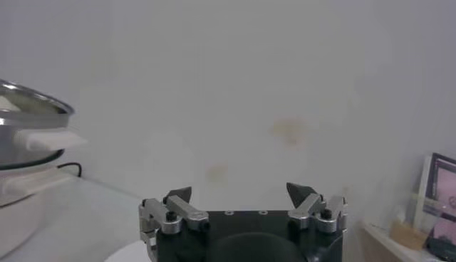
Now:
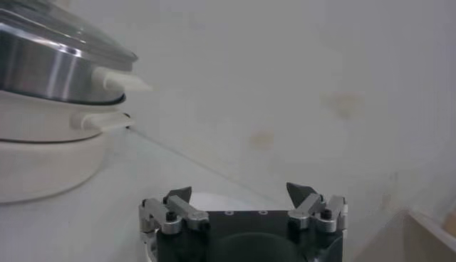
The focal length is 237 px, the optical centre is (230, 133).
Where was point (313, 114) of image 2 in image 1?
[261, 143]
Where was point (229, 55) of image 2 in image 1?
[176, 95]
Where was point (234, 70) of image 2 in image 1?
[181, 109]
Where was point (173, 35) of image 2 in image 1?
[119, 80]
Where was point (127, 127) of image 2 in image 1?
[77, 176]
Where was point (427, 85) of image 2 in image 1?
[354, 107]
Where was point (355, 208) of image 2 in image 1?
hidden
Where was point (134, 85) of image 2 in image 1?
[64, 142]
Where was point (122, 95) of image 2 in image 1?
[59, 150]
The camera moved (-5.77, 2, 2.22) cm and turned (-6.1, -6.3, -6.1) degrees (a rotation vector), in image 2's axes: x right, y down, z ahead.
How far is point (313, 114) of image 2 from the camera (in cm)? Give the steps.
In image 1: (261, 143)
Lens distortion: small
With the camera's turn undone = (261, 143) rotated by (6.1, 6.3, 6.1) degrees = (288, 122)
Parallax in x = 288 - 313 = -25 px
Pixels from centre = 288 - 230 = 58 px
Depth = (focal length * move right - pixels from centre * move ahead) / parallax = (237 * (-5.77) - 58 * 2.22) / (-25) = (-1367.49 - 128.76) / (-25) = -1496.25 / (-25) = 59.9 cm
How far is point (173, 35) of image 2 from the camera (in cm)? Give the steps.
In image 1: (119, 80)
Lens distortion: small
With the camera's turn undone = (119, 80) rotated by (6.1, 6.3, 6.1) degrees = (154, 46)
Parallax in x = 154 - 173 = -19 px
Pixels from centre = 154 - 230 = -76 px
Depth = (focal length * move right - pixels from centre * move ahead) / parallax = (237 * (-5.77) - (-76) * 2.22) / (-19) = (-1367.49 - (-168.72)) / (-19) = -1198.77 / (-19) = 63.1 cm
